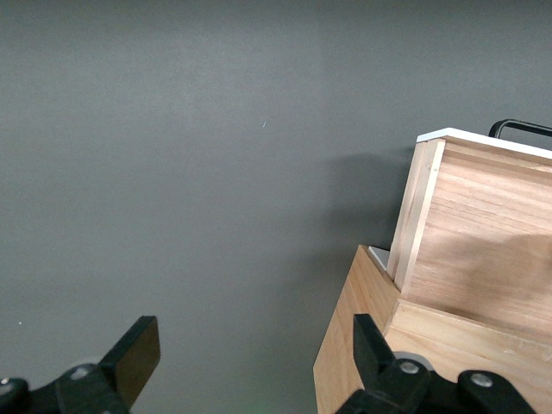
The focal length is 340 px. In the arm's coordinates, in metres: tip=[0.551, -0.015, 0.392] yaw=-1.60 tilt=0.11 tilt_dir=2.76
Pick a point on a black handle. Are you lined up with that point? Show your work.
Black handle: pixel (514, 124)
Where the gripper would land: (281, 202)
Offset right in the picture ≈ 0.292 m
Offset up in the picture ≈ 0.114 m
Picture right, in the arm's axes = (cos(yaw), sin(yaw)) = (cos(-1.60), sin(-1.60)) = (-0.029, -1.000)
Picture up, in the arm's axes = (-sin(yaw), cos(yaw)) = (1.000, -0.029)
Move = offset right × picture right + offset up × picture up = 0.292 × (-0.029, -1.000) + 0.114 × (1.000, -0.029) = (0.106, -0.295) m
Target = tip + move = (0.551, -0.015) + (0.106, -0.295) = (0.657, -0.310) m
Length of the move = √(0.106² + (-0.295)²) = 0.313 m
Lined up (within 0.02 m)? 0.313 ≥ 0.02, so no
